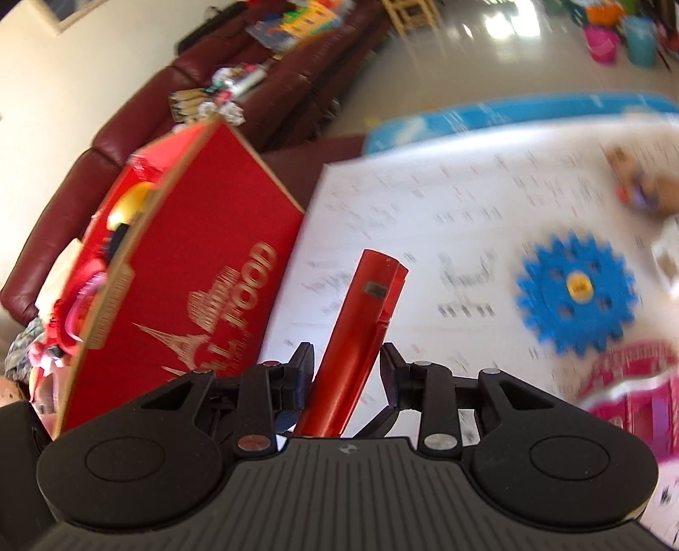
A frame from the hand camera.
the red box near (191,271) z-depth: 0.33 metres
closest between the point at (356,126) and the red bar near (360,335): the red bar near (360,335)
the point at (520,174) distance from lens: 0.34 metres
